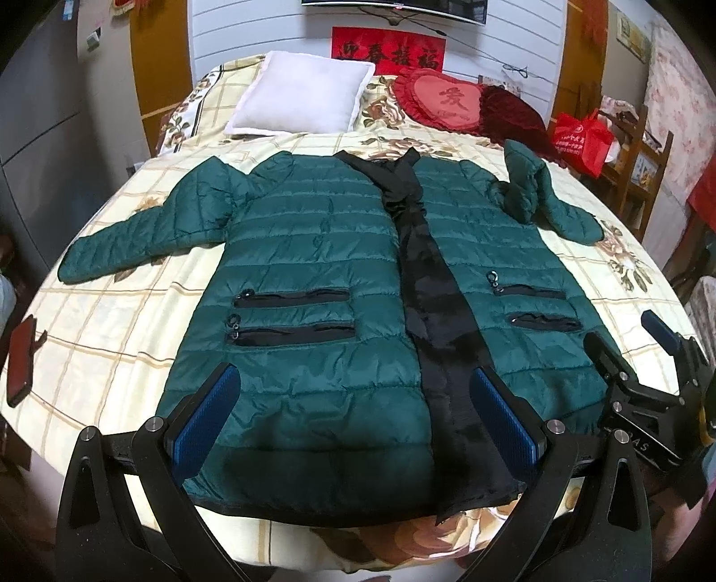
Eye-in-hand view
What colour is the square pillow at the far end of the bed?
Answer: White
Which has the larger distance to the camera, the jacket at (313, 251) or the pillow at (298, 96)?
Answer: The pillow
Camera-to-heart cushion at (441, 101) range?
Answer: 88.4 centimetres
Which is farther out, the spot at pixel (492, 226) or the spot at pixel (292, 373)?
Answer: The spot at pixel (492, 226)
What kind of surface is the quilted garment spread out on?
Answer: It is spread out on a bed with a patterned cover.
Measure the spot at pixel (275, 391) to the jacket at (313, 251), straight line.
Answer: 15.8 centimetres
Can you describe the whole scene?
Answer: A dark green quilted jacket with black zip pockets is laid out on a bed with a cream, checked and floral cover. Pillows and cushions sit at the far end, below a red banner with Chinese characters on a pale panelled wall. Dark gripper jaws with blue pads are visible in the foreground, and a red bag sits to the right beyond the bed.
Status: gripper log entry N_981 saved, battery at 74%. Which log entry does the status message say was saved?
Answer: The status message says log entry N_981 was saved.
